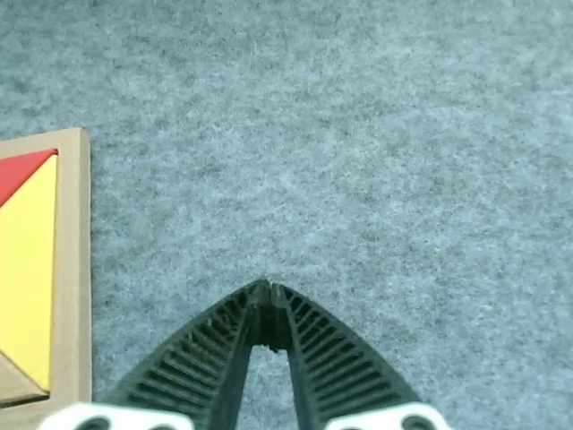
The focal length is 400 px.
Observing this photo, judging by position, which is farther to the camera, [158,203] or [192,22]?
[192,22]

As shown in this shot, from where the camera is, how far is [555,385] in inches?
5.47

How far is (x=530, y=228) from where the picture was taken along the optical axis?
0.159 metres

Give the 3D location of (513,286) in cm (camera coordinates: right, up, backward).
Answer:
(8.1, -2.6, -15.2)

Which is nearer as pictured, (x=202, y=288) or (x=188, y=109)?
(x=202, y=288)

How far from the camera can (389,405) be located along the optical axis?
0.268 feet

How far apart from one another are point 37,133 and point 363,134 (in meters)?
0.150

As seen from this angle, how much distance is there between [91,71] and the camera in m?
0.199

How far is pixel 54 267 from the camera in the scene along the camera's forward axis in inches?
6.10

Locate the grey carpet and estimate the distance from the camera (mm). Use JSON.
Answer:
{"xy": [358, 135], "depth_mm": 178}

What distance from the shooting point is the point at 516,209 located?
162 mm

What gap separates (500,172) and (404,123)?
0.148 ft

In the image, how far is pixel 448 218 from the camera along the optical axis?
162mm

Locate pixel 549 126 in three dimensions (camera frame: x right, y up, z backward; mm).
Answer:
(108, 38, -174)

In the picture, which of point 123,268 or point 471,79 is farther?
point 471,79

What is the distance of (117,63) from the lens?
0.200m

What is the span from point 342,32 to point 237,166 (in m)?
0.088

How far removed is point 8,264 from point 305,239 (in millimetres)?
115
